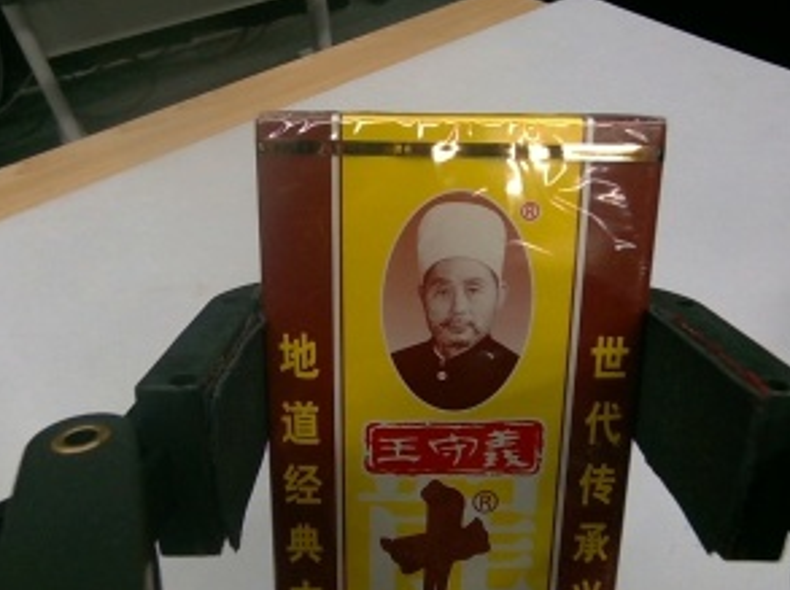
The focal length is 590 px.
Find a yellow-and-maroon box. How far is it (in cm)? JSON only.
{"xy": [459, 224], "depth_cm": 8.2}
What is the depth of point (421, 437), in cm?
8.9
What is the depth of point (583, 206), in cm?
8.2
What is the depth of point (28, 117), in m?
1.527
